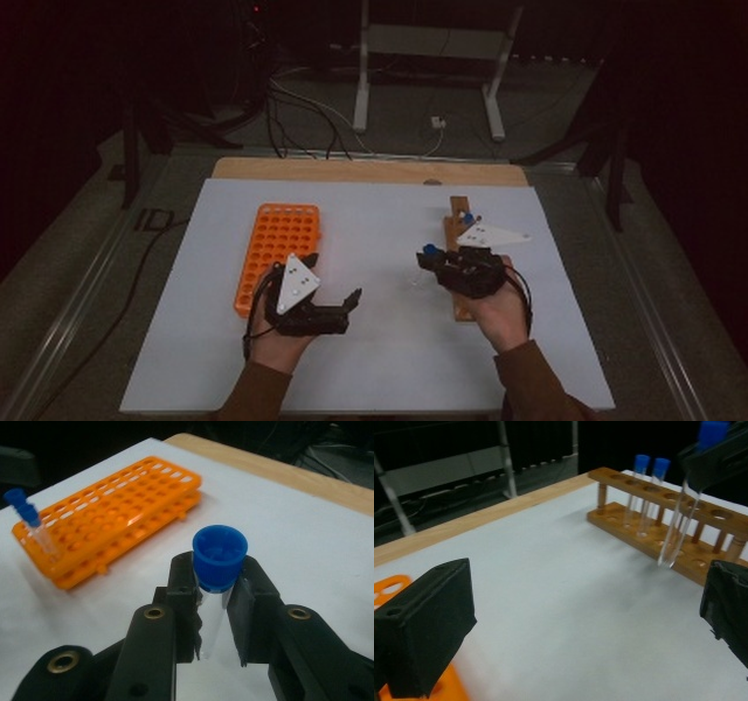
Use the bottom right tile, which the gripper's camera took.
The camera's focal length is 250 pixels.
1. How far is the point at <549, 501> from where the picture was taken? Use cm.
Approx. 50.2 cm.
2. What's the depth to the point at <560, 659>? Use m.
Approx. 0.241 m.
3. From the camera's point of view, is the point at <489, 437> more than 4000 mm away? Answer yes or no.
No.
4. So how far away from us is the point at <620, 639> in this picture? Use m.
Approx. 0.254 m.
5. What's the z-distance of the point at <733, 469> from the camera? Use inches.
Approx. 6.3 in.
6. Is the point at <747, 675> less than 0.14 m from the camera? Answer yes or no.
No.
